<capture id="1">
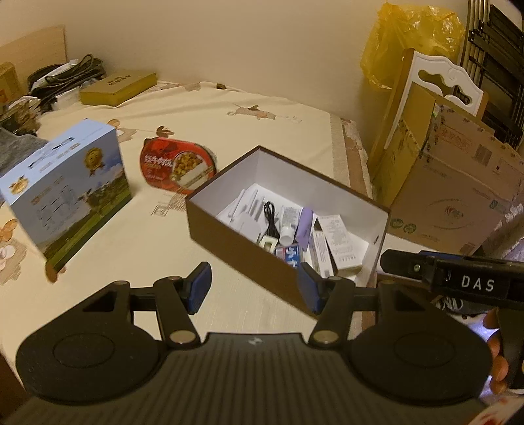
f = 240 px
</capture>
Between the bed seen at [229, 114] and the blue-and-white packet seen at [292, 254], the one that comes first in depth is the blue-and-white packet.
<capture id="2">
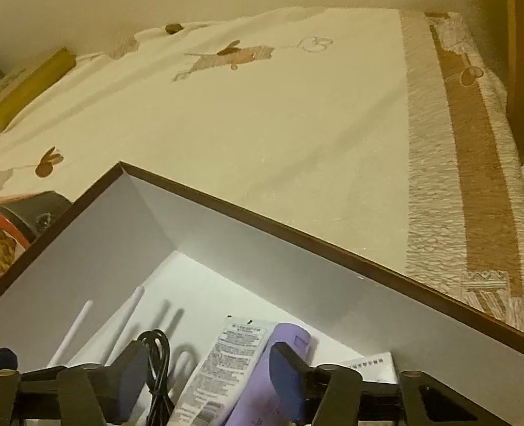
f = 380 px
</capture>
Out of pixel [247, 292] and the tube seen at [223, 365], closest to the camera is the tube seen at [223, 365].
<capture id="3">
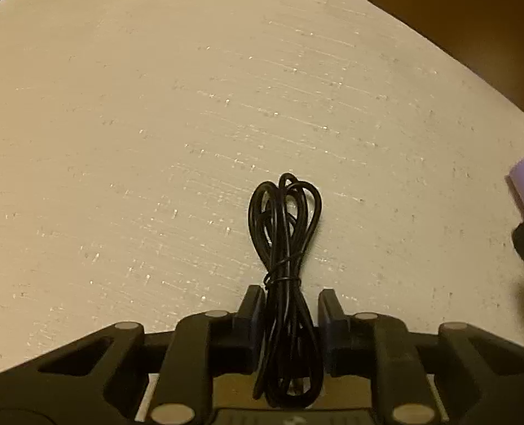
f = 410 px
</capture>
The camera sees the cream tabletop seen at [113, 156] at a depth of 7.8 inches.
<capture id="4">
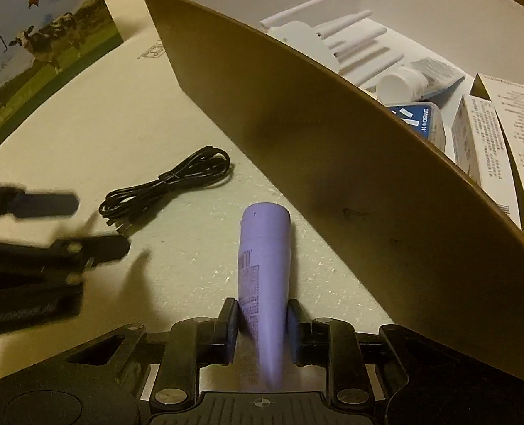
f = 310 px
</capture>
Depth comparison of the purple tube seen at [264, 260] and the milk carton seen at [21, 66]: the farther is the milk carton.
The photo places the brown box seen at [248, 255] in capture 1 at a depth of 15.8 inches.
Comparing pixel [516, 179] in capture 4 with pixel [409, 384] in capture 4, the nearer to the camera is pixel [409, 384] in capture 4.
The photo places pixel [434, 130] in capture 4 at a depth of 5.9 inches.
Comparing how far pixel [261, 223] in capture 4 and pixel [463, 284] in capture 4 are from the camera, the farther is pixel [261, 223] in capture 4.
